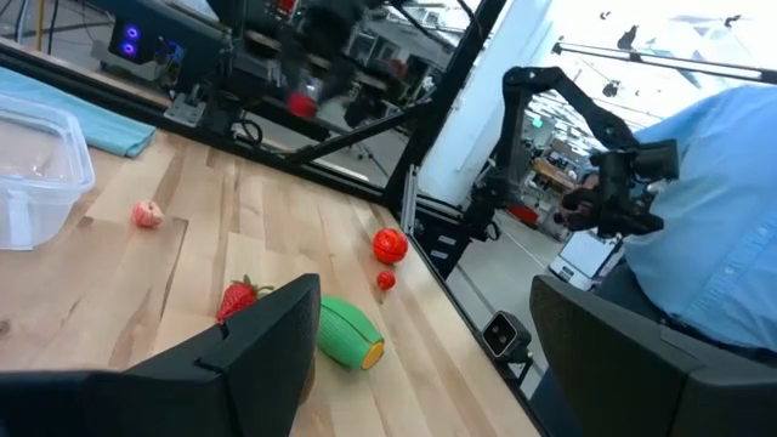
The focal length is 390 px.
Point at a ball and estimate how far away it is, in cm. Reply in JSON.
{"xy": [390, 242], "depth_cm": 59.4}
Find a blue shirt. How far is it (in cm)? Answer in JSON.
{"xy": [702, 262], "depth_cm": 56.9}
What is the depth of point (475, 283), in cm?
287.3
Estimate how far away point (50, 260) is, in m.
0.317
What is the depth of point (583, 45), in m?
4.296
